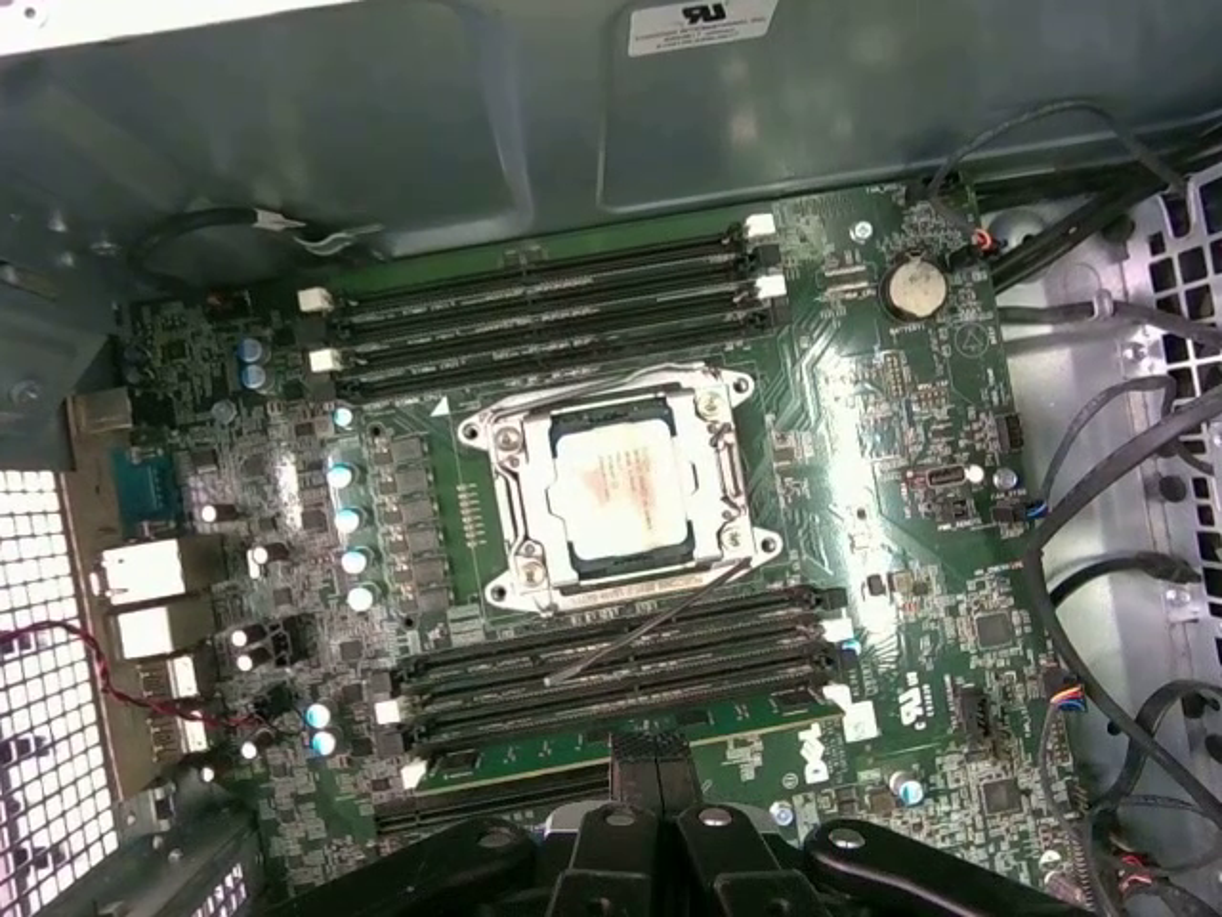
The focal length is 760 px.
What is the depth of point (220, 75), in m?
0.148
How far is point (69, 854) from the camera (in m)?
0.201
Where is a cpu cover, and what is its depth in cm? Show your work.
Pixel: (512, 501)
Edge pixels: (498, 508), (741, 466)
Apparent span = sqrt((741 - 498)^2 + (508 - 466)^2) = 247 px
Physical span ≈ 8.4 cm
Distance = focal length * physical span / apparent span = 760 * 8.4 / 247 = 25.8 cm
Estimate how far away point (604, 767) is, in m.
0.252
